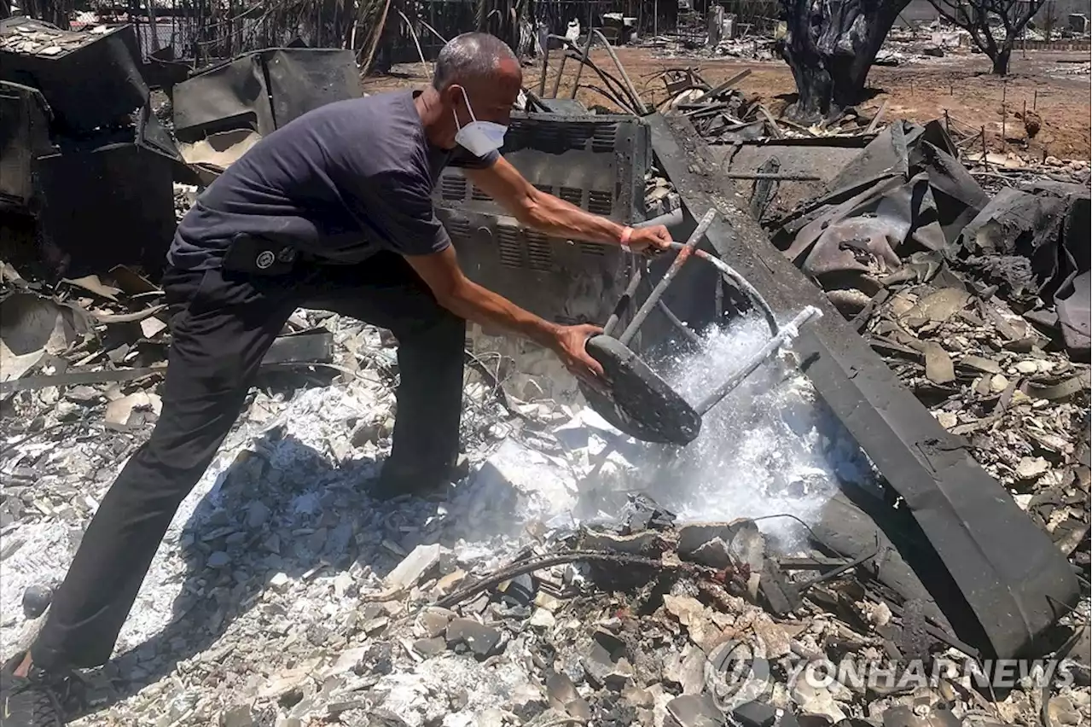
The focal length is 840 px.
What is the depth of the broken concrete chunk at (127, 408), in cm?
413.3
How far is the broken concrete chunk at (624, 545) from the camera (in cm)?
301.4
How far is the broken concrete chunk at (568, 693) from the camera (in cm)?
259.6
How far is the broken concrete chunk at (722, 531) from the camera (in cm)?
302.7
